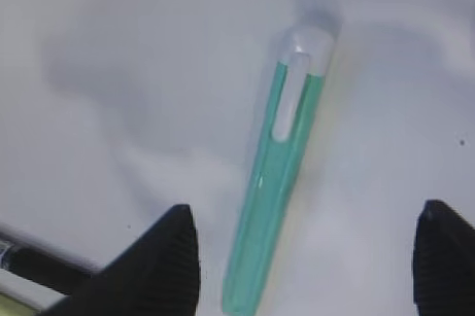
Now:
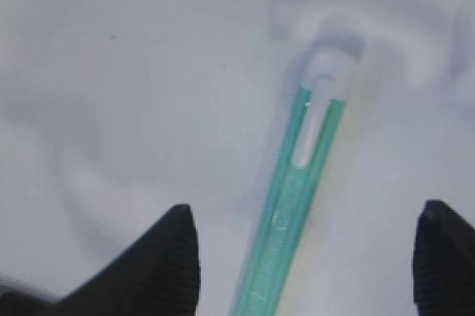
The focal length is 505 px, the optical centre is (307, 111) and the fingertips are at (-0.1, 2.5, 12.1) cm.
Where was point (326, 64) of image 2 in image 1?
[300, 42]
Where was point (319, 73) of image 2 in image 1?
[296, 50]
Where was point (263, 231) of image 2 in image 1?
[250, 200]
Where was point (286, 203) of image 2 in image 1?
[271, 174]
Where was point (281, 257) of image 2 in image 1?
[268, 226]
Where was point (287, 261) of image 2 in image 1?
[274, 230]
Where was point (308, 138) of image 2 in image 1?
[288, 112]
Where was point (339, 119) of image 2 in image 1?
[319, 94]
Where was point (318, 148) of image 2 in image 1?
[298, 122]
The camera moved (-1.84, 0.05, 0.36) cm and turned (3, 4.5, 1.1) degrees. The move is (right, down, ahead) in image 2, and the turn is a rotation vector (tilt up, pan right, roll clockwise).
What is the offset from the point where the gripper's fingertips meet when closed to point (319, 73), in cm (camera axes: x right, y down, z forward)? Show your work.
In image 1: (296, 50)
Lens distortion: small
With the camera's turn undone = (296, 50) rotated by (-3, -4.5, -1.1) degrees = (255, 77)
Parallax in x = 255 - 319 = -64 px
Pixels from centre = 255 - 307 = -52 px
Depth = (focal length · move right - pixels from centre · move ahead) / parallax = (505 · (-1.84) - (-52) · 0.36) / (-64) = (-929.2 - (-18.72)) / (-64) = -910.48 / (-64) = 14.2 cm
Right of the camera = (x - centre x) · depth / focal length = (319 - 307) · 14.2 / 505 = 0.3 cm
Down from the camera = (y - centre y) · depth / focal length = (73 - 111) · 14.2 / 505 = -1.1 cm
Offset = (right, down, depth) - fingertips = (0.3, -1.1, 14.2) - (-0.1, 2.5, 12.1) = (0.4, -3.6, 2.1) cm
Is that point where the fingertips would close? no
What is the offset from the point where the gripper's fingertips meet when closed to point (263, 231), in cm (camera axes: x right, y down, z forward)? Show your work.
In image 1: (250, 200)
Lens distortion: small
With the camera's turn undone = (250, 200) rotated by (-3, -4.5, -1.1) degrees = (211, 230)
Parallax in x = 211 - 263 = -52 px
Pixels from centre = 211 - 307 = -96 px
Depth = (focal length · move right - pixels from centre · move ahead) / parallax = (505 · (-1.84) - (-96) · 0.36) / (-52) = (-929.2 - (-34.56)) / (-52) = -894.64 / (-52) = 17.2 cm
Right of the camera = (x - centre x) · depth / focal length = (263 - 307) · 17.2 / 505 = -1.5 cm
Down from the camera = (y - centre y) · depth / focal length = (231 - 111) · 17.2 / 505 = 4.1 cm
Offset = (right, down, depth) - fingertips = (-1.5, 4.1, 17.2) - (-0.1, 2.5, 12.1) = (-1.4, 1.6, 5.1) cm
Is that point where the fingertips would close? no
